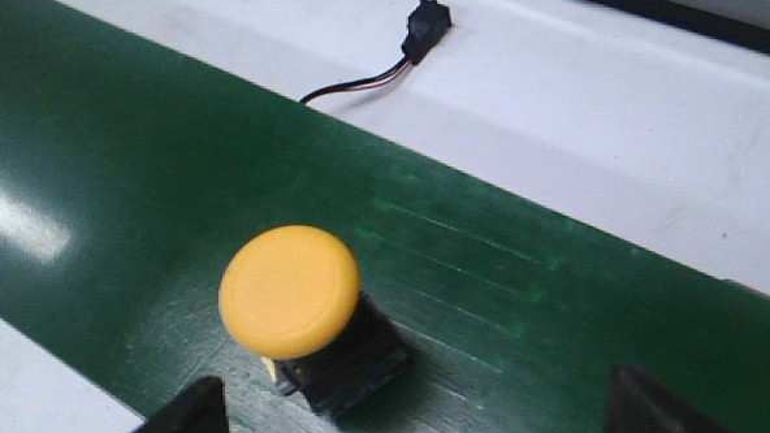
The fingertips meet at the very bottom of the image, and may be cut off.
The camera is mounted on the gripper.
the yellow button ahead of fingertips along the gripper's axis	58mm
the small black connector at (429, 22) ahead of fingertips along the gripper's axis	308mm
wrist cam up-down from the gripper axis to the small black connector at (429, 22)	61mm up
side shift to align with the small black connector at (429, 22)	5mm to the right
